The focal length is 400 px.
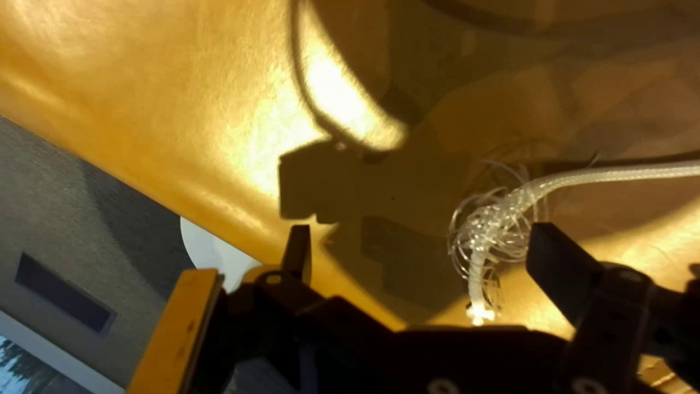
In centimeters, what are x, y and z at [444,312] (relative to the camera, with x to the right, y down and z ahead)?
(5.0, 6.1, 21.1)

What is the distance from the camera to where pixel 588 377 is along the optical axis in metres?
0.071

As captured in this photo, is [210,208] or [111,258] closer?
[210,208]

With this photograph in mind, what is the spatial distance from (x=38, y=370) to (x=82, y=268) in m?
0.764

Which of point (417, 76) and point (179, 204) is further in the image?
point (179, 204)

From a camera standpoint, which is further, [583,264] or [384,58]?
[384,58]

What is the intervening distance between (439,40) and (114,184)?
1.355m

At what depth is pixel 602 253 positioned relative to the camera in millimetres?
174

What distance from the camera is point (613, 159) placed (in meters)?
0.160

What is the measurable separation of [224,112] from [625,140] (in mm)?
170

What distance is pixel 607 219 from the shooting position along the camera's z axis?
16.8 centimetres

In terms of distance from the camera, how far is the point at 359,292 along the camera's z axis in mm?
219

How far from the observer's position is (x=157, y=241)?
1347 mm

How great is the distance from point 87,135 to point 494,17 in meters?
0.199

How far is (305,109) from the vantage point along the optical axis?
180 millimetres

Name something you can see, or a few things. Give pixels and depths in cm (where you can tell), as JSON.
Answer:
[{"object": "white cord", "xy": [612, 174]}, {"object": "tan leather seat", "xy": [164, 110], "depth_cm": 19.4}]

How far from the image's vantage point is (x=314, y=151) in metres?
0.188

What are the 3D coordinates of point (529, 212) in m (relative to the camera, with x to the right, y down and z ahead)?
(0.079, 0.007, 0.177)
